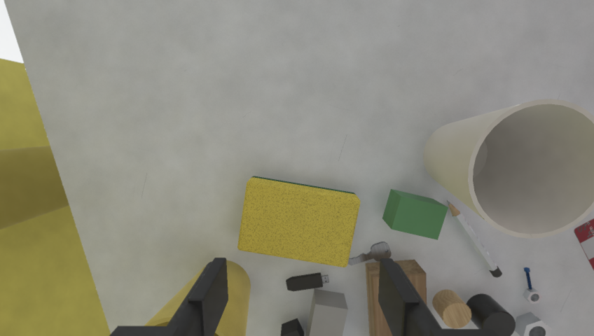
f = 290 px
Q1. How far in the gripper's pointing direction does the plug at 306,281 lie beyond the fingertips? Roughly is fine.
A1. 15 cm from the fingertips.

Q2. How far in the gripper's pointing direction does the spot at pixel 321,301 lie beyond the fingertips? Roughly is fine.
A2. 13 cm from the fingertips.

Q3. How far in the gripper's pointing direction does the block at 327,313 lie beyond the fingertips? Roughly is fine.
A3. 13 cm from the fingertips.

